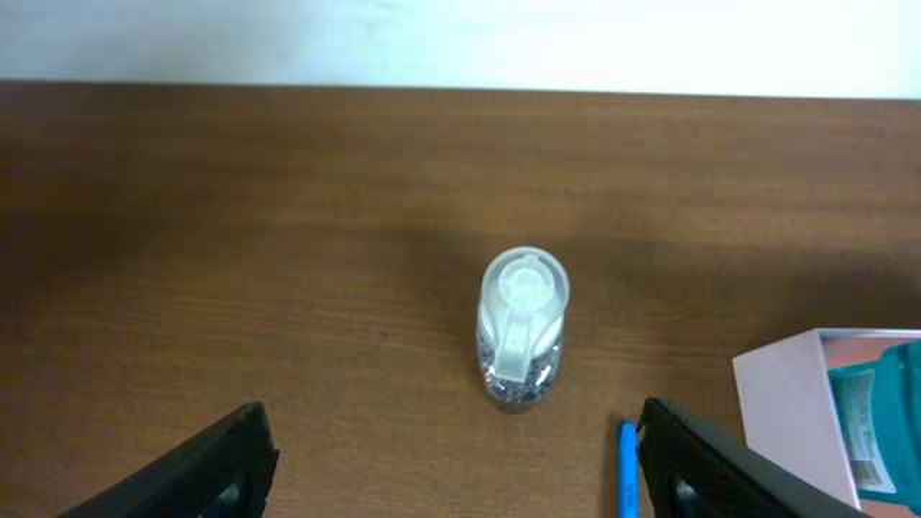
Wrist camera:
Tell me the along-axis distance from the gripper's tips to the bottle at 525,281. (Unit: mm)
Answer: 101 mm
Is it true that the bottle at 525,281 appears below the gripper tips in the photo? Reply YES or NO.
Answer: NO
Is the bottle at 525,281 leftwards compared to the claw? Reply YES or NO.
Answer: NO
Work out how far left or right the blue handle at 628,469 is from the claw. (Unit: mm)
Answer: Right 108 mm
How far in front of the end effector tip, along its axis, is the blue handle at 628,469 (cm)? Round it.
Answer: 14 cm
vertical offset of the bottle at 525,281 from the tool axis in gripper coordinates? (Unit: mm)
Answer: Down 22 mm
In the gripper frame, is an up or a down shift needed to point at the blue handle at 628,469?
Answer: Down
